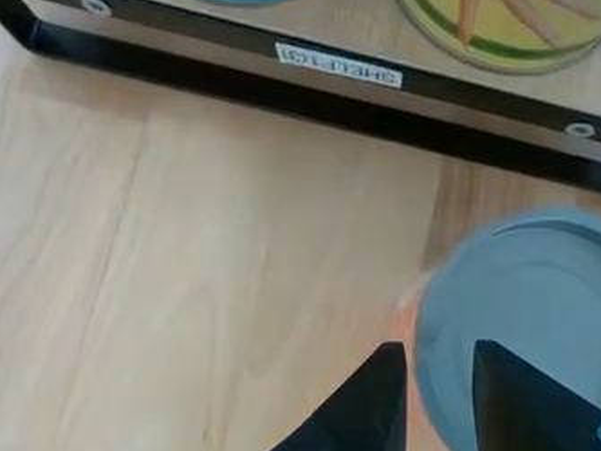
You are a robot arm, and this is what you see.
the spot at (145, 121) z-depth:
20 cm
Euclidean distance the spot at (587, 276) to the spot at (365, 26):
8 cm
more distant: the spot at (587, 276) or the spot at (365, 26):
The spot at (365, 26)
